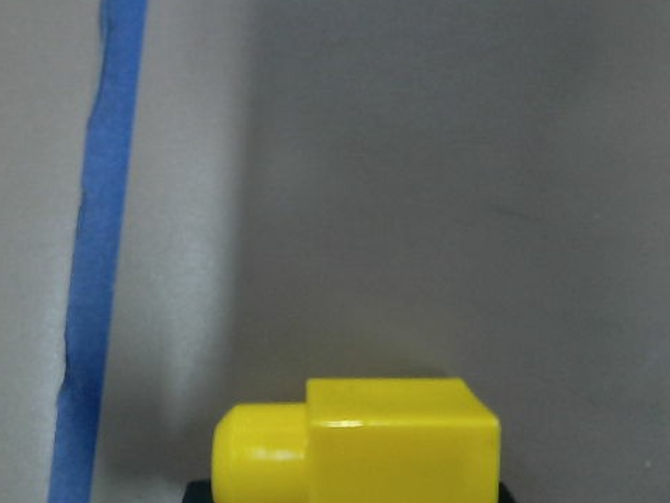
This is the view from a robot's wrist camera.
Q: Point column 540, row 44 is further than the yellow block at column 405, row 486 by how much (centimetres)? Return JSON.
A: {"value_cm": 2.9}
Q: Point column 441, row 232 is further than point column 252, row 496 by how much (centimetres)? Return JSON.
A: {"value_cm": 2.7}
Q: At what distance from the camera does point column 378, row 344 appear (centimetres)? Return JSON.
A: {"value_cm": 15.6}
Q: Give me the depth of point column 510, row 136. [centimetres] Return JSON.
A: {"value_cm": 15.5}
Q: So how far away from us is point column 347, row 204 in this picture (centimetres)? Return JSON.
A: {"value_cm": 15.3}
